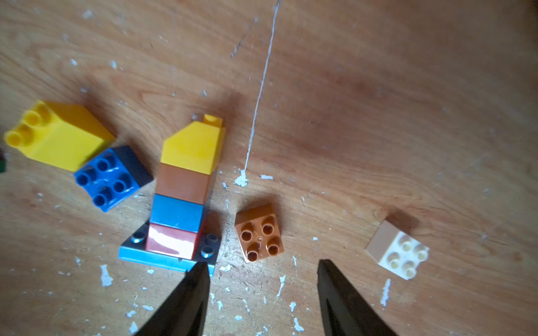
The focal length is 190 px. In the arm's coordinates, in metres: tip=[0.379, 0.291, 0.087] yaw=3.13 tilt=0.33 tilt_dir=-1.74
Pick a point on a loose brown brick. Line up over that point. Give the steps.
Loose brown brick: pixel (259, 233)
Where the gripper would land: (260, 226)
Offset right in the picture: about -0.001 m
Offset up in the picture: about -0.005 m
Picture right, in the arm's axes = (cos(yaw), sin(yaw)) = (cos(3.13), sin(3.13)) = (-1.000, 0.012)
Picture up, in the arm's axes = (-sin(yaw), cos(yaw)) = (-0.012, -1.000)
Move = offset right * picture right + offset up * picture up = -0.001 * (-1.000, 0.012) + (-0.005) * (-0.012, -1.000) = (0.001, 0.005) m
New position = tip + move = (0.379, 0.291) + (0.001, 0.005) = (0.380, 0.296) m
Length of the move = sqrt(0.001^2 + 0.005^2) = 0.005 m
Lined up before moving (within 0.02 m)? 0.005 < 0.02, so yes
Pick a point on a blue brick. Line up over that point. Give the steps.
Blue brick: pixel (112, 177)
Where the gripper would land: (260, 226)
Offset right in the picture: about -0.104 m
Offset up in the picture: about 0.036 m
Picture right, in the arm's axes = (cos(yaw), sin(yaw)) = (cos(3.13), sin(3.13)) = (-1.000, 0.012)
Picture up, in the arm's axes = (-sin(yaw), cos(yaw)) = (-0.012, -1.000)
Move = offset right * picture right + offset up * picture up = -0.104 * (-1.000, 0.012) + 0.036 * (-0.012, -1.000) = (0.104, -0.037) m
New position = tip + move = (0.379, 0.291) + (0.104, -0.037) = (0.483, 0.254) m
Length of the move = sqrt(0.104^2 + (-0.037)^2) = 0.110 m
Lined up before moving (within 0.02 m)? 0.110 >= 0.02, so no
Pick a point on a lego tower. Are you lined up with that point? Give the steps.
Lego tower: pixel (181, 191)
Where the gripper would land: (260, 226)
Offset right in the picture: about -0.052 m
Offset up in the picture: about 0.029 m
Picture right, in the arm's axes = (cos(yaw), sin(yaw)) = (cos(3.13), sin(3.13)) = (-1.000, 0.012)
Picture up, in the arm's axes = (-sin(yaw), cos(yaw)) = (-0.012, -1.000)
Move = offset right * picture right + offset up * picture up = -0.052 * (-1.000, 0.012) + 0.029 * (-0.012, -1.000) = (0.052, -0.030) m
New position = tip + move = (0.379, 0.291) + (0.052, -0.030) = (0.431, 0.261) m
Length of the move = sqrt(0.052^2 + (-0.030)^2) = 0.060 m
Lined up (within 0.02 m)? 0.060 >= 0.02, so no
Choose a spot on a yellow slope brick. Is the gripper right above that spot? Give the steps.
Yellow slope brick: pixel (58, 133)
Where the gripper would land: (260, 226)
Offset right in the picture: about -0.128 m
Offset up in the picture: about 0.064 m
Picture right, in the arm's axes = (cos(yaw), sin(yaw)) = (cos(3.13), sin(3.13)) = (-1.000, 0.012)
Picture up, in the arm's axes = (-sin(yaw), cos(yaw)) = (-0.012, -1.000)
Move = offset right * picture right + offset up * picture up = -0.128 * (-1.000, 0.012) + 0.064 * (-0.012, -1.000) = (0.127, -0.066) m
New position = tip + move = (0.379, 0.291) + (0.127, -0.066) = (0.506, 0.225) m
Length of the move = sqrt(0.127^2 + (-0.066)^2) = 0.143 m
Lined up (within 0.02 m)? 0.143 >= 0.02, so no
